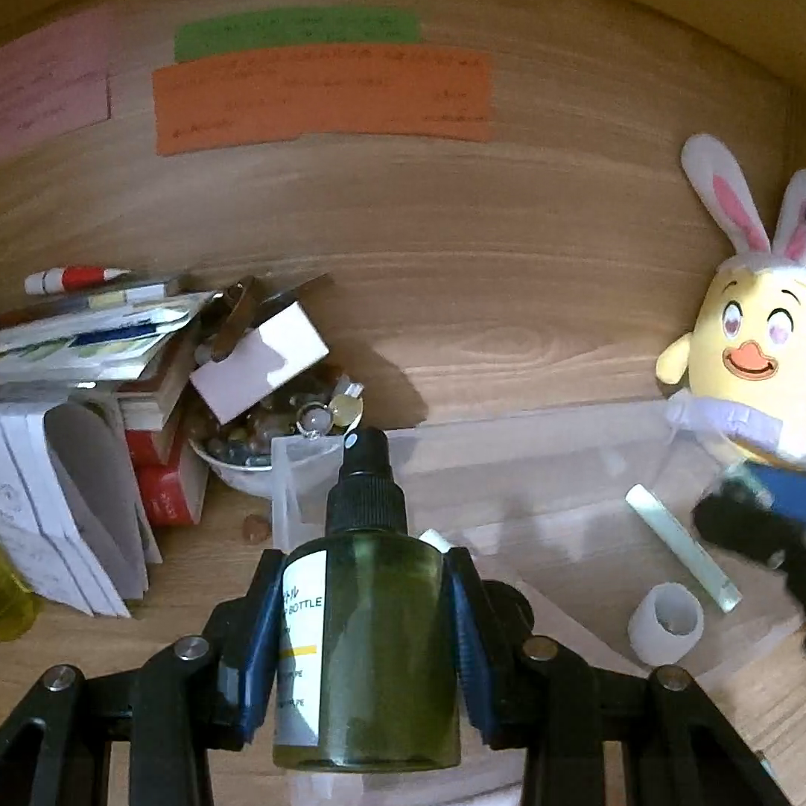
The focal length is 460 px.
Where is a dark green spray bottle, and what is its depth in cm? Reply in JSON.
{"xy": [365, 679], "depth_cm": 8.0}
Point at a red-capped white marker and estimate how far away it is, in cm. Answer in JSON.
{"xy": [59, 279], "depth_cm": 23.7}
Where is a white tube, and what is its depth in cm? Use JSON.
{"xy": [667, 622], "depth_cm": 18.4}
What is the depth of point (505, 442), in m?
0.23
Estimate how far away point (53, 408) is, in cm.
14.7
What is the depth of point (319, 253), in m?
0.28
